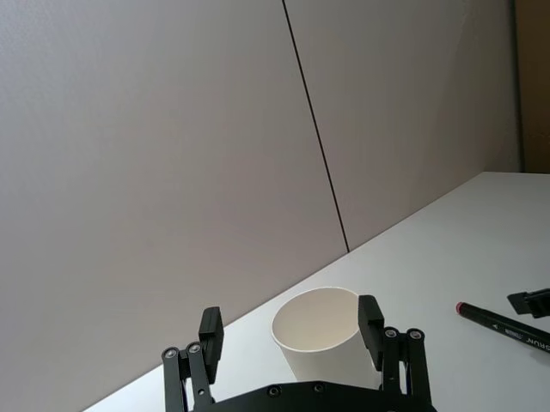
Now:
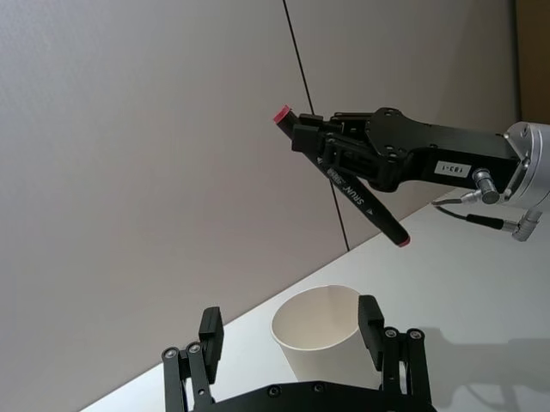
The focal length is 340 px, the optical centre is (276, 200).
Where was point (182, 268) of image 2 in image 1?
[183, 269]
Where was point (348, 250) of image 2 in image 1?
[348, 251]
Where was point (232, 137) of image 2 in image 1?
[232, 138]
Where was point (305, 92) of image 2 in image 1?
[305, 93]
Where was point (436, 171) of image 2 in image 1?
moved
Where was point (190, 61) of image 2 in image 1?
[190, 62]
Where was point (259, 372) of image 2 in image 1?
[260, 373]
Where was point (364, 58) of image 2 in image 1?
[364, 59]
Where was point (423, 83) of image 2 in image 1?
[423, 84]
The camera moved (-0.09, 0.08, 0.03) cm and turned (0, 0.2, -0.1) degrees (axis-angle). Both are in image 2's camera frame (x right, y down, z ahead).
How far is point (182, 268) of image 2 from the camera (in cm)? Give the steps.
In image 1: (183, 269)
Lens distortion: small
With the camera's turn undone = (183, 269) rotated by (0, -0.2, 0.1) degrees = (182, 269)
Disparity in y = 269 - 268 = 1 px, too small to triangulate
Depth by eye ≈ 46.4 cm
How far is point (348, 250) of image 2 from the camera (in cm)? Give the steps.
In image 1: (348, 251)
Lens distortion: small
With the camera's turn undone = (348, 251) rotated by (0, -0.2, 0.1) degrees = (347, 251)
Disparity in x = 347 - 348 = -1 px, too small to triangulate
Depth by eye ≈ 60.8 cm
